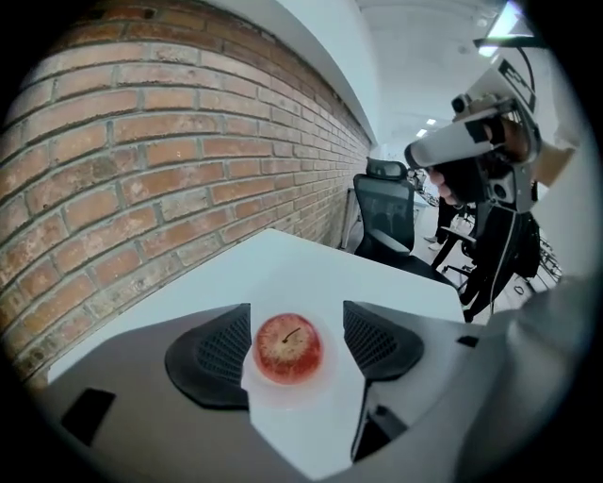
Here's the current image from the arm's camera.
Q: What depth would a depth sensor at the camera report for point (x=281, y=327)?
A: Roughly 131 millimeters.
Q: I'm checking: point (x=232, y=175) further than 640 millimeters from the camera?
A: No.
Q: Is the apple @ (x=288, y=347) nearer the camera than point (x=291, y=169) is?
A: Yes.
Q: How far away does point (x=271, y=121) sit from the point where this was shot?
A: Roughly 372 millimeters.
